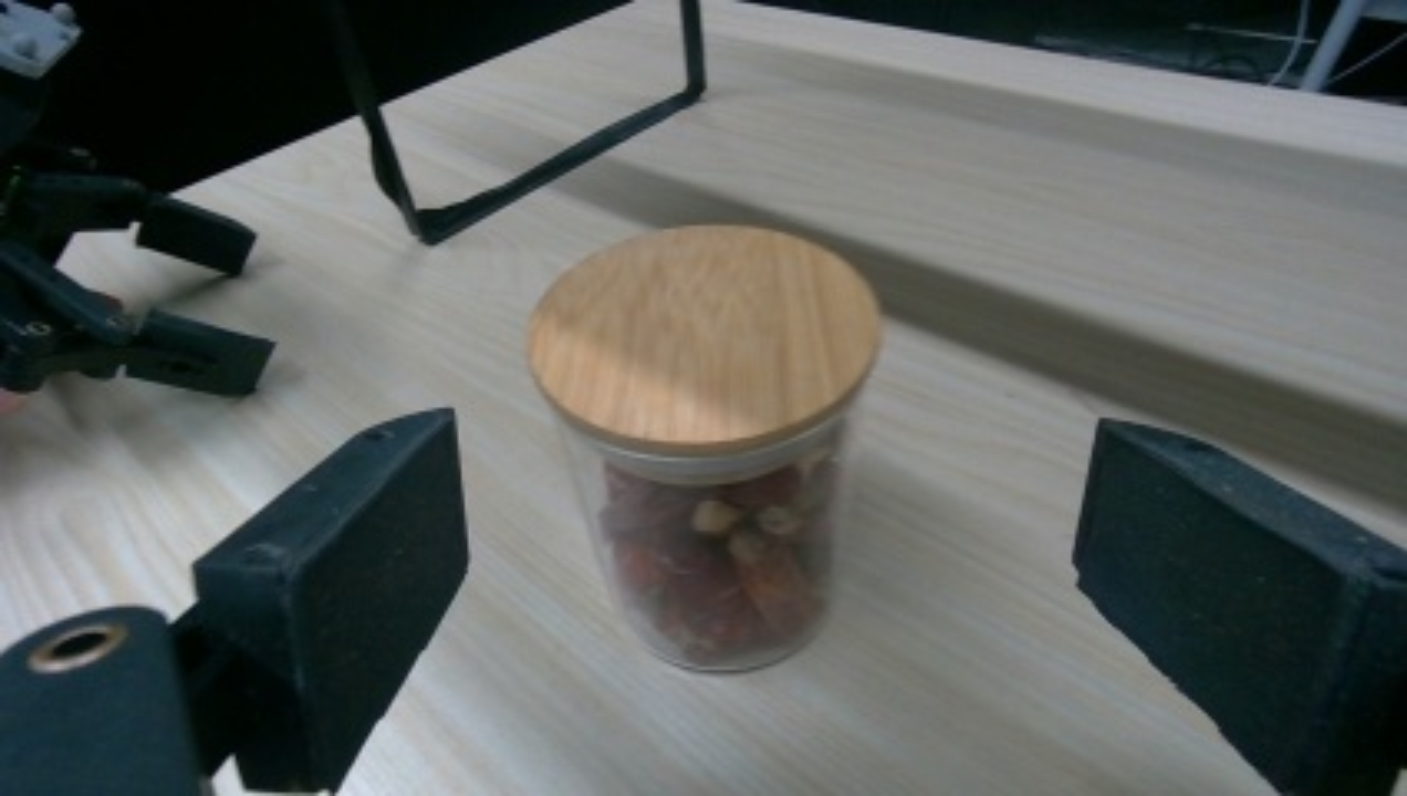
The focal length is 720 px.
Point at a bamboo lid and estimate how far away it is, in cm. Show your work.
Location: (705, 330)
Edges: (529, 339), (877, 339)
Size in pixels = 877 - 529 = 348 px
Real size ≈ 6.5 cm
Depth = focal length × real size / size in pixels = 720 × 6.5 / 348 = 13.4 cm
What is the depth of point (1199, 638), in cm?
7.4
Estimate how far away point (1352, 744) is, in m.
0.061
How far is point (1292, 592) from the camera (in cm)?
6.4
